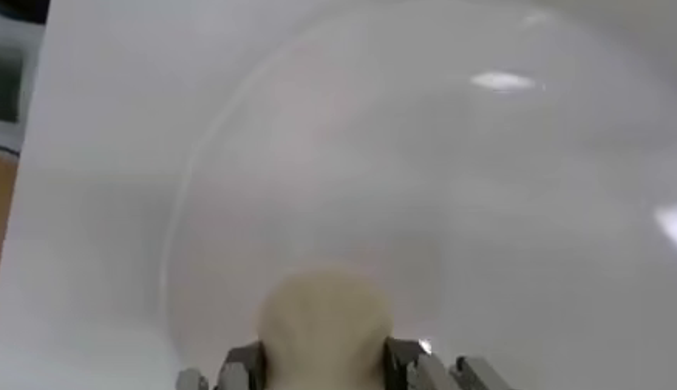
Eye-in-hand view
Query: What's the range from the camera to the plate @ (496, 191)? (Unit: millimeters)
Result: Close to 306 mm.
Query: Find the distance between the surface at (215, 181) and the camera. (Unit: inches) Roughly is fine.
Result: Maybe 11 in.
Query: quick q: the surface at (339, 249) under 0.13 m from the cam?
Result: no
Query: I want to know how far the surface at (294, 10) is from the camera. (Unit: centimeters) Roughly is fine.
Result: The surface at (294, 10) sits about 31 cm away.
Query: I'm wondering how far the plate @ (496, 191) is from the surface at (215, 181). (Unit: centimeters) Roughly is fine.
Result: approx 16 cm
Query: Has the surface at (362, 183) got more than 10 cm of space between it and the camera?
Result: yes
